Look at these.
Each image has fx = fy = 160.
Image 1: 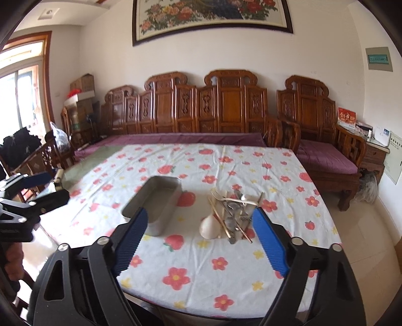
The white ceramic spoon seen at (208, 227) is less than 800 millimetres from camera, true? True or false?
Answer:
True.
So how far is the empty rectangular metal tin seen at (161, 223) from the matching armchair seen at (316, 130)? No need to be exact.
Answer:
Roughly 1585 millimetres in a straight line.
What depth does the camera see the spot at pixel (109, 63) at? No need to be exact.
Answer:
About 1468 millimetres from the camera.
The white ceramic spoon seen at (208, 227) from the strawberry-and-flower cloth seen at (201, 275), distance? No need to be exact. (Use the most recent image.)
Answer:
It's about 124 millimetres.
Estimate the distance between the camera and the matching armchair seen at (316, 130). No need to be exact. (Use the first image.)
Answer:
Somewhere near 1182 millimetres.
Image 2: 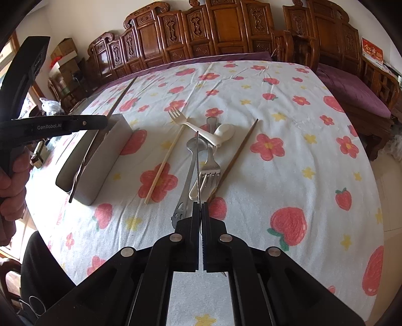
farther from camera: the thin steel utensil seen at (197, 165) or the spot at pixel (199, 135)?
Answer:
The spot at pixel (199, 135), it's more distant.
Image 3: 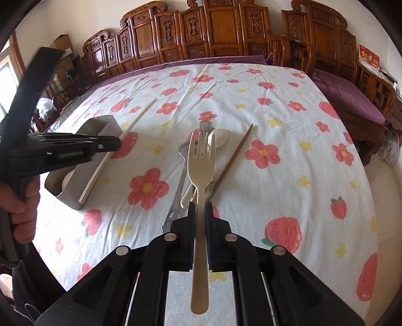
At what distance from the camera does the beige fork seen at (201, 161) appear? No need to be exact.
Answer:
Its depth is about 152 millimetres.
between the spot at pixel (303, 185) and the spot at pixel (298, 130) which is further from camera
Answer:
It would be the spot at pixel (298, 130).
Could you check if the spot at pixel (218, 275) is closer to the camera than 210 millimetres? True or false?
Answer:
True.
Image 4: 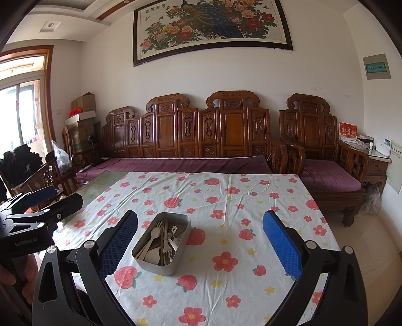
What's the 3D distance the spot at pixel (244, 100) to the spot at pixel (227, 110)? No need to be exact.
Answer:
Best guess: 198 millimetres.
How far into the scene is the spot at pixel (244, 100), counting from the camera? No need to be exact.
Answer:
Roughly 1330 millimetres from the viewpoint.
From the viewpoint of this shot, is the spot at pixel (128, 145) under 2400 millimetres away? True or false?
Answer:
True.
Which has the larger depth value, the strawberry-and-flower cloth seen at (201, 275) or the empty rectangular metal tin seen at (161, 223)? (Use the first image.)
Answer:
The empty rectangular metal tin is more distant.
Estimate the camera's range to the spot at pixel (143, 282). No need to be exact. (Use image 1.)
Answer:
Close to 248 millimetres.
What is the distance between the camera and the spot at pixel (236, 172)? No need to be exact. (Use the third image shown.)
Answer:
It's roughly 211 millimetres from the lens.
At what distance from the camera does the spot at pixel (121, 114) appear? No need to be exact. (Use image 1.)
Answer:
I'd say 1701 millimetres.
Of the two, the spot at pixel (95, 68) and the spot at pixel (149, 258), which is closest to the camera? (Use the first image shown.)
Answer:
That's the spot at pixel (149, 258).
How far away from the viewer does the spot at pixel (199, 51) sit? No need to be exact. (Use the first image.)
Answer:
1248 millimetres or so.
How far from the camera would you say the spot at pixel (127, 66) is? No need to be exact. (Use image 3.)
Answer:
Approximately 1164 millimetres.
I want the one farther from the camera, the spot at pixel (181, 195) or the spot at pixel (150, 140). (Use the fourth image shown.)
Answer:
The spot at pixel (150, 140) lies farther out.
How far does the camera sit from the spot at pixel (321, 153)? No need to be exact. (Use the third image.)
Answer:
About 201 millimetres from the camera.
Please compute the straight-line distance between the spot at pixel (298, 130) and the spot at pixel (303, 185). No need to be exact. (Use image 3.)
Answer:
About 121 millimetres.
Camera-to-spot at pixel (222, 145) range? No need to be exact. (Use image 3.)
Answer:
The depth is 234 millimetres.
